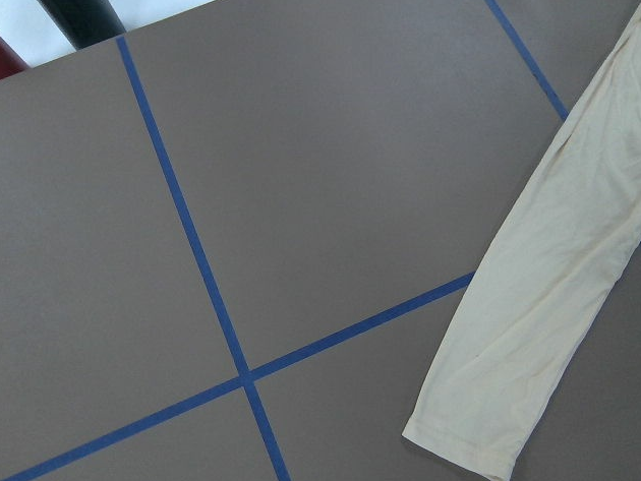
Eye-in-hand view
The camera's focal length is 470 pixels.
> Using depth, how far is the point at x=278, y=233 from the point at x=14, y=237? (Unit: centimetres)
26.4 cm
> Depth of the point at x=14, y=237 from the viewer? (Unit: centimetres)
47.1 cm
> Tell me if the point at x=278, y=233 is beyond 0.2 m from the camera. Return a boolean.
True
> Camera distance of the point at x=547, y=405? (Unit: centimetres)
41.9 cm
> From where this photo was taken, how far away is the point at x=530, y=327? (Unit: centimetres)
43.4 cm
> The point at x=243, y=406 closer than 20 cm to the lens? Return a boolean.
False
